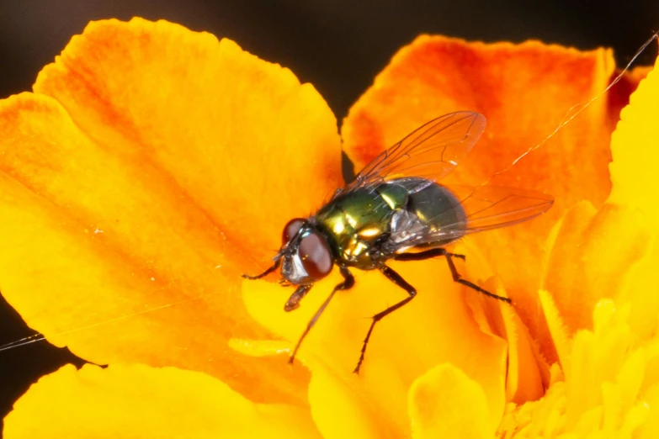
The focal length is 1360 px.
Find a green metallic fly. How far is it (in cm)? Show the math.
Location: (400, 217)
Edges: (248, 277), (536, 192)
Apparent span = sqrt((536 - 248)^2 + (277 - 192)^2) = 300 px
True span ≈ 1.1 cm
Distance = focal length * true span / apparent span = 1360 * 1.1 / 300 = 5.0 cm
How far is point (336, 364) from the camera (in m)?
0.045
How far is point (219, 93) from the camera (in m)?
0.048
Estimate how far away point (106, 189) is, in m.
0.047
